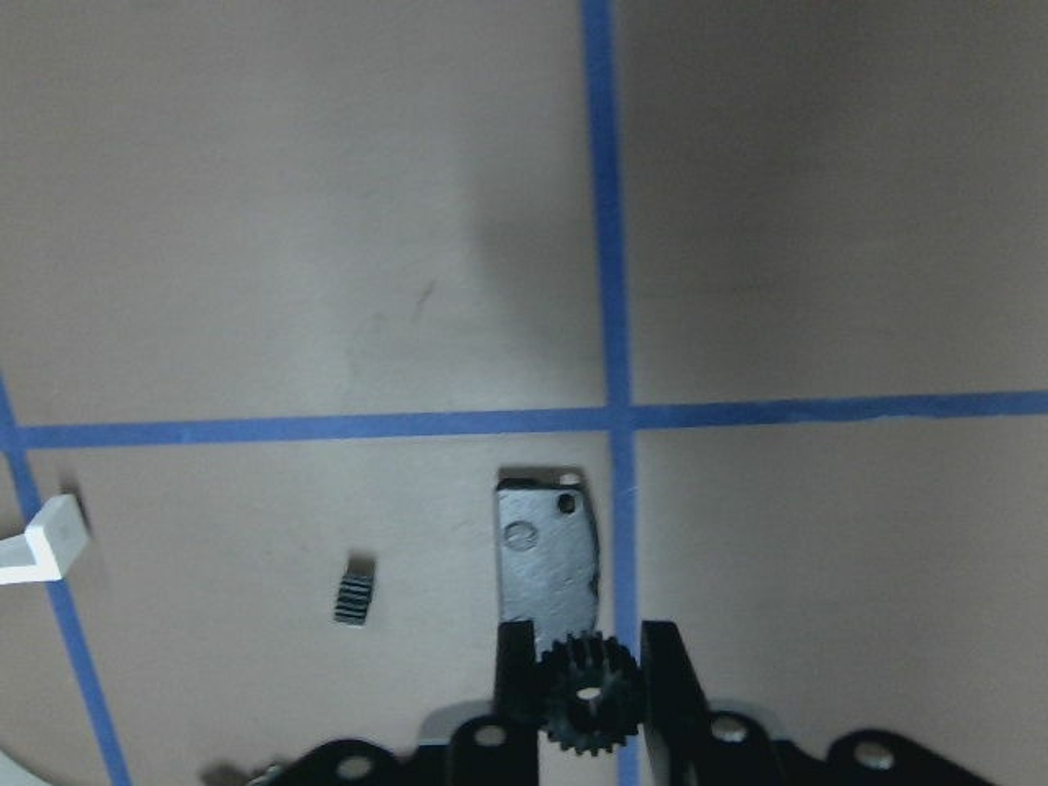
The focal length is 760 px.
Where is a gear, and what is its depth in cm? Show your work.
Location: (591, 675)
Edge pixels: (588, 635), (595, 755)
Size in pixels = sqrt((595 - 588)^2 + (755 - 635)^2) = 120 px
Real size: about 2.3 cm
Depth = focal length * real size / size in pixels = 760 * 2.3 / 120 = 14.6 cm
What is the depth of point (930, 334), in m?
0.283
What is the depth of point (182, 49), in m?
0.251
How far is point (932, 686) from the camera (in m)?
0.339
